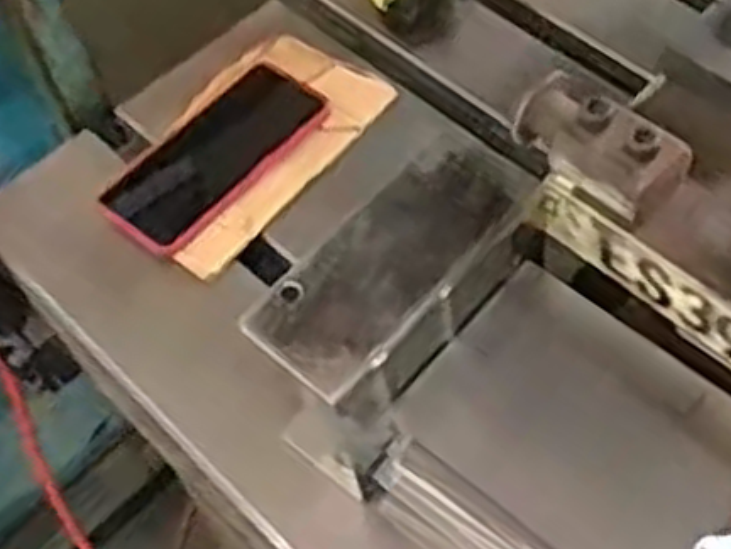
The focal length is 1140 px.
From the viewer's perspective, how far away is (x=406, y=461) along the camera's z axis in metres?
0.624

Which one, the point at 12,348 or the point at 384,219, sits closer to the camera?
the point at 384,219

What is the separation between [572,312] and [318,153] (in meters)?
0.259

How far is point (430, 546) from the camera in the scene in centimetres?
65.2

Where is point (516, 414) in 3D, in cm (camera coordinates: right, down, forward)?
(8.4, 7.7, 63.1)

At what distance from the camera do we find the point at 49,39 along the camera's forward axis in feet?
3.529

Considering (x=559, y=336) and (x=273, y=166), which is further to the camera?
(x=273, y=166)

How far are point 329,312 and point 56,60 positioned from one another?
24.21 inches

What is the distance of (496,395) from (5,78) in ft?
2.384

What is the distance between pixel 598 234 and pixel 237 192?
0.929ft

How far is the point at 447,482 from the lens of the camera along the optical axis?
630 mm

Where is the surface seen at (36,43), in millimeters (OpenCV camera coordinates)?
(-301, -213, 1064)

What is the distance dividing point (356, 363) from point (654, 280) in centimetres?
16.1

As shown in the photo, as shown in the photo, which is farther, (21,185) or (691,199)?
(21,185)

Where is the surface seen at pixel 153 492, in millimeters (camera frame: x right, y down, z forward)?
(-313, 321, 1758)

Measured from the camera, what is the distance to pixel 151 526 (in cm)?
177.3

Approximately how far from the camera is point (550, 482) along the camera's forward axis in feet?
2.113

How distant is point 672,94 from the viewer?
2.075ft

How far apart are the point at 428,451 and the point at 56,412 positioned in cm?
103.2

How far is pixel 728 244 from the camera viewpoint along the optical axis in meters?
0.573

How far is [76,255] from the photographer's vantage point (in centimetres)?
82.3
